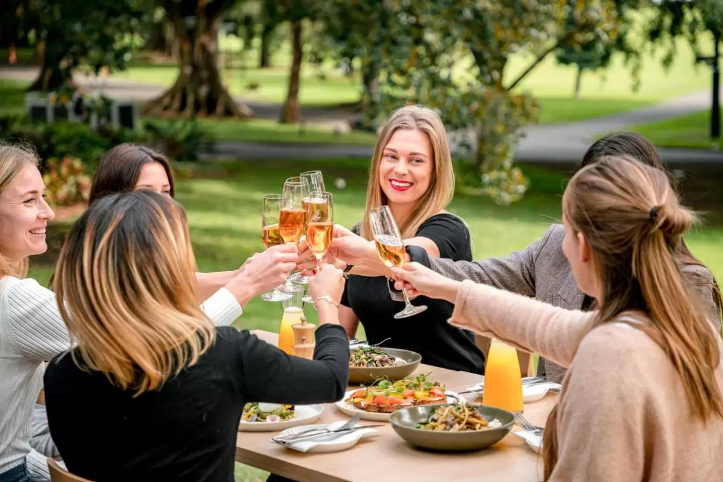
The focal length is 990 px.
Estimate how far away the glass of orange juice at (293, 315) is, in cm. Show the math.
Opposite edges: (296, 284), (287, 353)
True span ~ 26.9 cm
Span in pixels = sqrt((296 - 287)**2 + (353 - 284)**2) = 70 px
Depth = focal length * true span / span in pixels = 990 * 26.9 / 70 = 380.4 cm
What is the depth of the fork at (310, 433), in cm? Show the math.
Opposite edges: (273, 441), (361, 415)
True span ~ 28.6 cm
Span in pixels = sqrt((361 - 273)**2 + (441 - 415)**2) = 92 px
Depth = focal length * true span / span in pixels = 990 * 28.6 / 92 = 307.8 cm
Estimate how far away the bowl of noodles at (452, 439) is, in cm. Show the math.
Opposite edges: (389, 422), (514, 422)
True span ~ 38.1 cm
Span in pixels = 514 - 389 = 125 px
Depth = focal length * true span / span in pixels = 990 * 38.1 / 125 = 301.8 cm
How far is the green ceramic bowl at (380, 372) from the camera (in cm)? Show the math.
Opposite edges: (348, 368), (421, 358)
True span ~ 27.5 cm
Span in pixels = sqrt((421 - 348)**2 + (368 - 358)**2) = 74 px
Depth = focal length * true span / span in pixels = 990 * 27.5 / 74 = 367.9 cm
